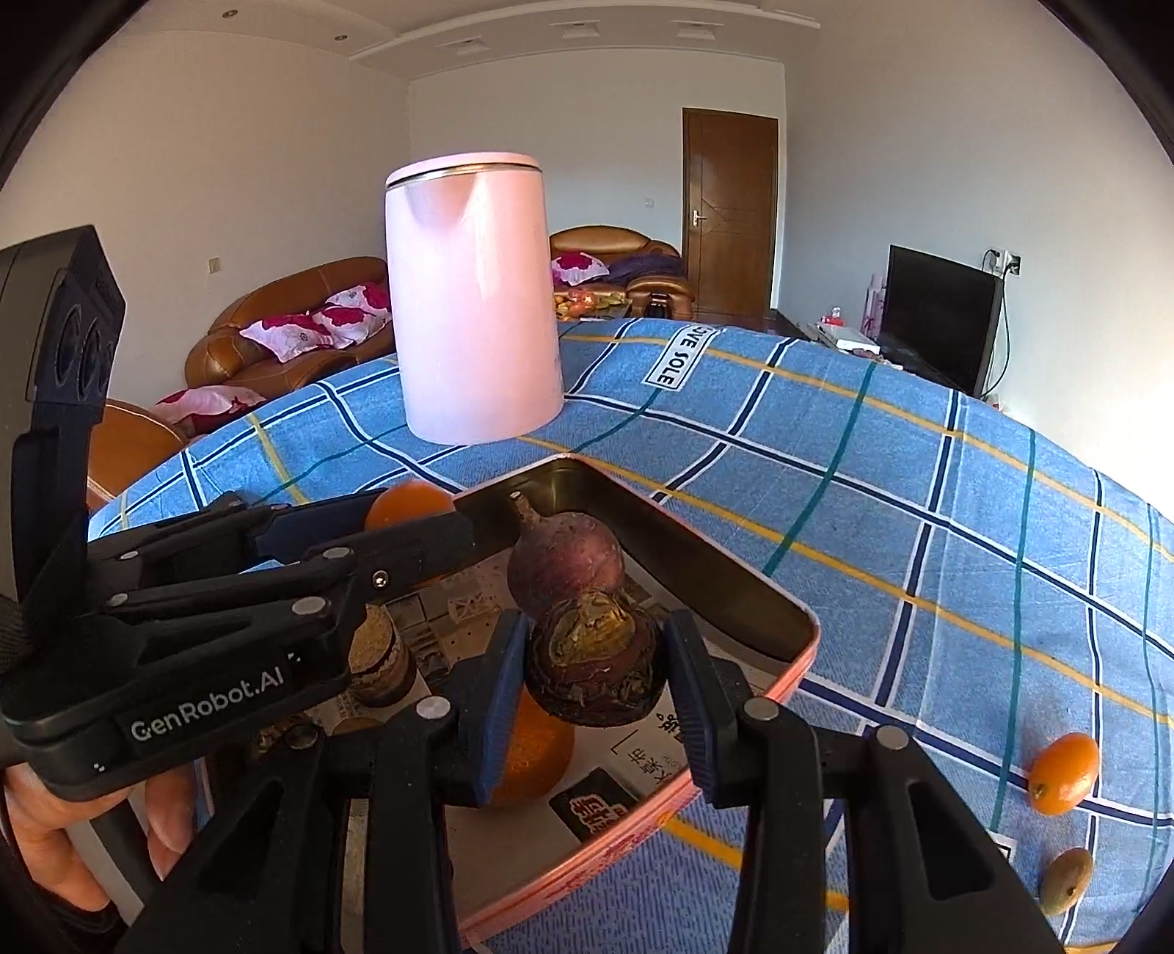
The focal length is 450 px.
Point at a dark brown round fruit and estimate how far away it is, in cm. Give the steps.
Location: (593, 654)
Endpoints: (531, 633), (662, 689)
Span in the image = √((662 - 531)² + (689 - 633)²) = 142 px
Actual span ≈ 3.6 cm
Distance = focal length · actual span / span in the image = 450 · 3.6 / 142 = 11.4 cm
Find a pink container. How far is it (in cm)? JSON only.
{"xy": [467, 220], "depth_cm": 24.2}
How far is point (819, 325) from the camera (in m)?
1.93
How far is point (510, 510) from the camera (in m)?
0.22
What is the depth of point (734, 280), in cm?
377.9
